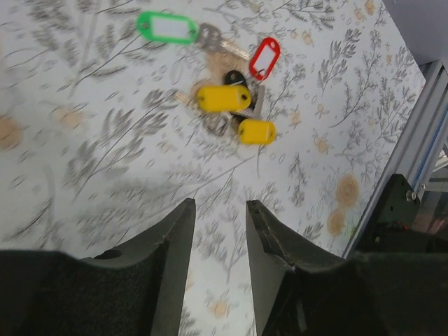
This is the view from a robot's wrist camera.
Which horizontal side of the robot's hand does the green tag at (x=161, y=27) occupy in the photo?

left

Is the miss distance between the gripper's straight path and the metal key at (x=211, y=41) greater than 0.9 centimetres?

Yes

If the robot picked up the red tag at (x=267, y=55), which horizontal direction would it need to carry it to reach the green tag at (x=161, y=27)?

left

